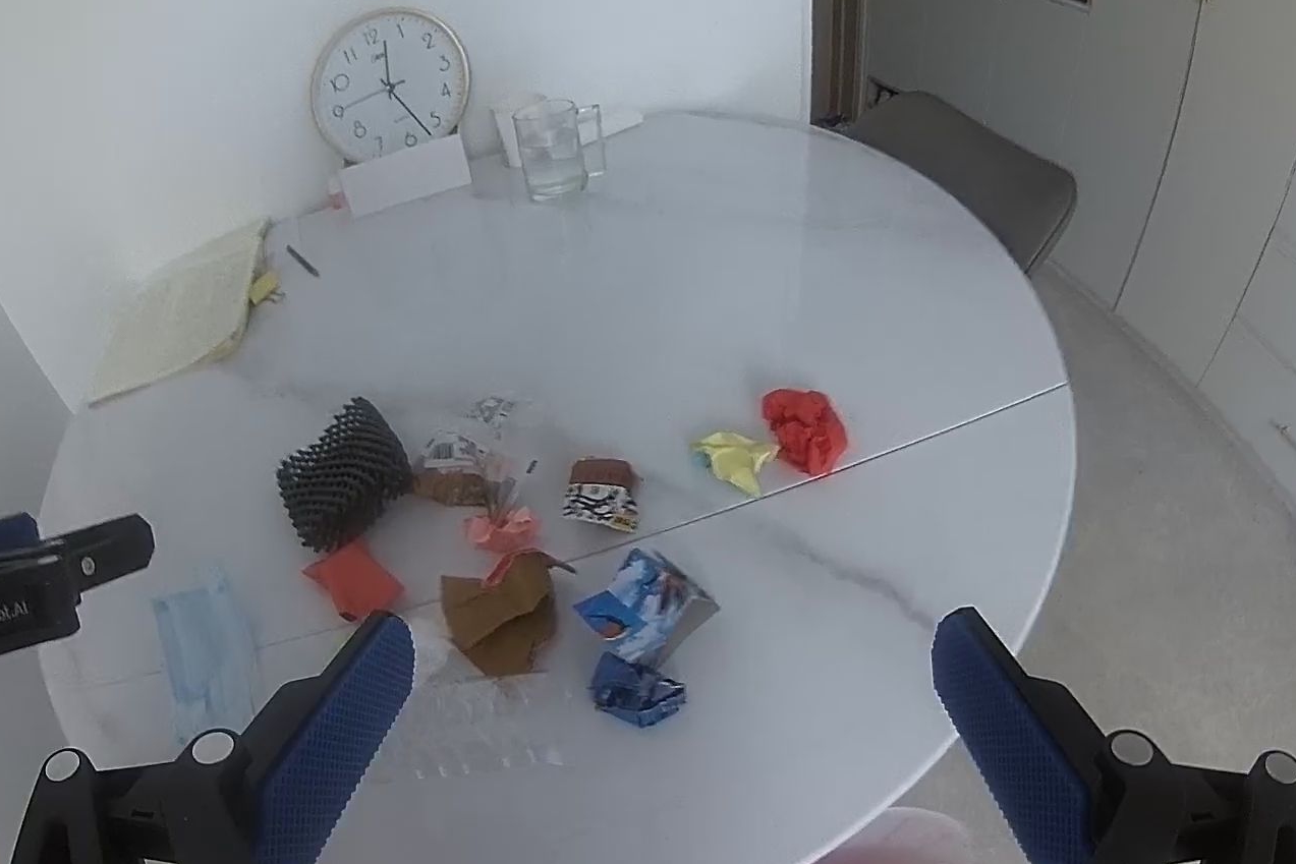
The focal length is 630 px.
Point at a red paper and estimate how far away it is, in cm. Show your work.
Location: (805, 423)
Edge pixels: (789, 389), (825, 473)
Size in pixels = sqrt((825 - 789)^2 + (473 - 389)^2) = 91 px
Physical size ≈ 6.7 cm
Distance = focal length * physical size / size in pixels = 630 * 6.7 / 91 = 46.4 cm
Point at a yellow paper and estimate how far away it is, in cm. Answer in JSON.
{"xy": [732, 455], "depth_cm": 44.5}
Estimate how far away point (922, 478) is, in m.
0.442
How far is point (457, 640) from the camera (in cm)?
35.6
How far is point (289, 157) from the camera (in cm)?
79.7
